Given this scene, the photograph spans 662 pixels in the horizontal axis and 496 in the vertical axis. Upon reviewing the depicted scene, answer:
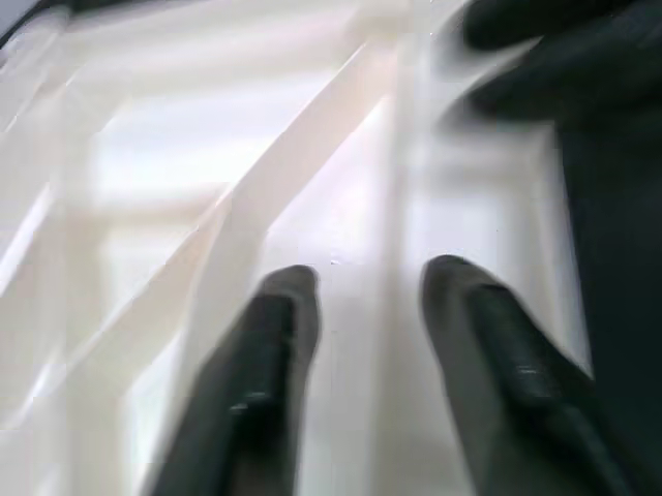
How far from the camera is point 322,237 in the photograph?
5.98 inches

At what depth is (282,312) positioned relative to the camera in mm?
71

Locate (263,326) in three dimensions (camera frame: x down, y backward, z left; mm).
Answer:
(13, -68, 11)

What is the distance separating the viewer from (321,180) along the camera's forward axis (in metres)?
0.162

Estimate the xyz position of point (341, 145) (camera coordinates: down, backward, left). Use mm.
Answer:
(-39, -164, -3)

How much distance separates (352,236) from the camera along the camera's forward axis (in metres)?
0.150

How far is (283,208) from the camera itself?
0.160 meters

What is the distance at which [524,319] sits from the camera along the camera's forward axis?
67 mm

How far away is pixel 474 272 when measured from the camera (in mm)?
83

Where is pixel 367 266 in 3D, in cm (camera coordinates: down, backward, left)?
(0.7, -14.4, -1.1)

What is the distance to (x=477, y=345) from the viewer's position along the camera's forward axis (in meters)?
0.066

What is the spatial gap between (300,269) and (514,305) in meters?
0.046

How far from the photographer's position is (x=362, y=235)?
0.150 metres
